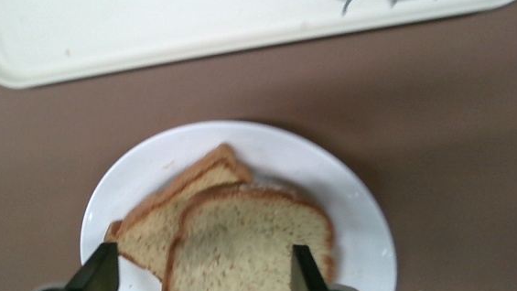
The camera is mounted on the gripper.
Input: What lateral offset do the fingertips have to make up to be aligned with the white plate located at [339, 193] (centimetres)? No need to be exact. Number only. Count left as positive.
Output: -8
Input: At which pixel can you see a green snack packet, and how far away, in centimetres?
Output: green snack packet not visible
